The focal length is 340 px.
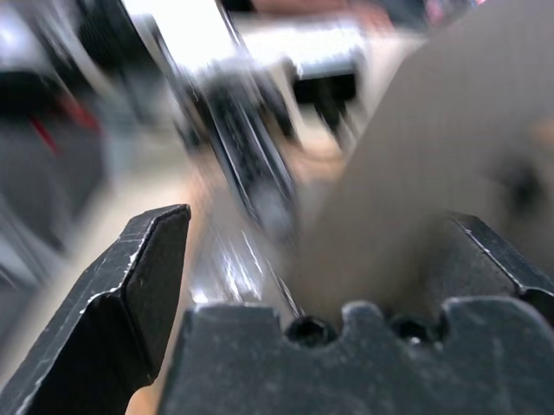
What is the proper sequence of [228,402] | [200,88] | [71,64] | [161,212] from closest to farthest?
[228,402], [161,212], [200,88], [71,64]

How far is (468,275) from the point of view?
76 mm

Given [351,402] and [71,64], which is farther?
[71,64]

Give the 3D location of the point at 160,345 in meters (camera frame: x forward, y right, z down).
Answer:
(0.071, -0.023, 0.029)

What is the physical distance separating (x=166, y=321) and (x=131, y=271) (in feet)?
0.061

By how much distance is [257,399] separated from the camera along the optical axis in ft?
0.131

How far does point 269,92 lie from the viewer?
6.87 inches

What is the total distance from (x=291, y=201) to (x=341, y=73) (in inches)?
3.36

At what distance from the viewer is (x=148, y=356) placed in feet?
0.216

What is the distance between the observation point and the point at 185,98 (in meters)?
0.172

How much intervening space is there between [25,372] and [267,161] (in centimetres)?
11.5

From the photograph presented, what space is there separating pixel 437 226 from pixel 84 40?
9.72 inches

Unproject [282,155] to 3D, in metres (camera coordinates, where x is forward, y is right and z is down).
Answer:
(0.156, 0.005, -0.024)

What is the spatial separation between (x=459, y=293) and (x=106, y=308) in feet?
0.243

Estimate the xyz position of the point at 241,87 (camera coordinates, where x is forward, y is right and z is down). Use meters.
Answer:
(0.167, -0.015, -0.059)

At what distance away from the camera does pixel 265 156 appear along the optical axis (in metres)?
0.152

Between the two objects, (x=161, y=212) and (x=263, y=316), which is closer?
(x=263, y=316)

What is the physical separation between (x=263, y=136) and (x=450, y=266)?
0.328 feet

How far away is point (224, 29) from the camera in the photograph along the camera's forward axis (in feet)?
0.622

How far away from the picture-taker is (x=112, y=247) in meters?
0.069

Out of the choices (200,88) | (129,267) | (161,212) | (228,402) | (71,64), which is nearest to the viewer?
(228,402)

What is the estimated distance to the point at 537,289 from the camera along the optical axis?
6.1 cm
